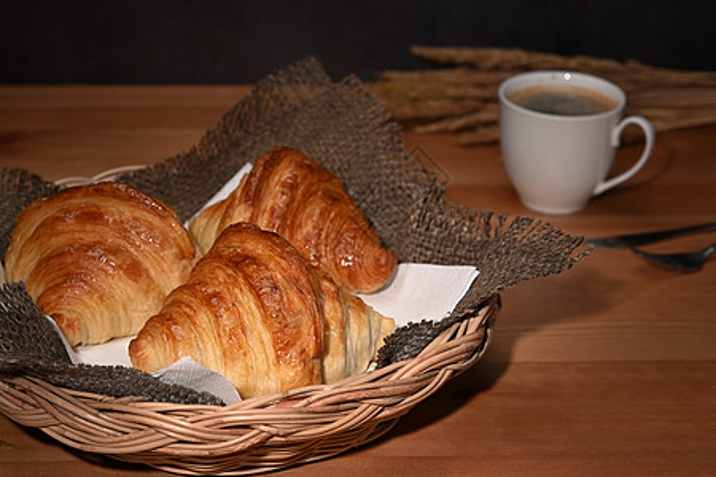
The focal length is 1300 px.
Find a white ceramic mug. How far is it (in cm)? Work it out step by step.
Pixel: (564, 140)
Edges: (511, 78), (605, 190)
Size in pixels = √((605 − 511)² + (190 − 78)²) = 146 px
Real size ≈ 9.1 cm
Distance = focal length × real size ÷ size in pixels = 1300 × 9.1 ÷ 146 = 81.0 cm
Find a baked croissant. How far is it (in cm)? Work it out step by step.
Pixel: (260, 318)
Edges: (155, 315), (393, 325)
Size in pixels = √((393 − 155)² + (325 − 315)²) = 238 px
Real size ≈ 11.4 cm
Distance = focal length × real size ÷ size in pixels = 1300 × 11.4 ÷ 238 = 62.3 cm
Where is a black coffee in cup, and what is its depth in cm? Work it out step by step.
Pixel: (562, 100)
Edges: (509, 97), (614, 104)
Size in pixels = √((614 − 509)² + (104 − 97)²) = 105 px
Real size ≈ 6.7 cm
Distance = focal length × real size ÷ size in pixels = 1300 × 6.7 ÷ 105 = 83.0 cm
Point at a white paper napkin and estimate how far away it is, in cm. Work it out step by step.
Pixel: (390, 301)
Edges: (75, 361), (476, 275)
Size in pixels = √((476 − 75)² + (361 − 275)²) = 410 px
Real size ≈ 21.9 cm
Distance = focal length × real size ÷ size in pixels = 1300 × 21.9 ÷ 410 = 69.4 cm
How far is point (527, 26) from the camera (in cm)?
104.0
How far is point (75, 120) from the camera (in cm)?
94.2
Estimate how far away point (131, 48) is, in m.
1.047
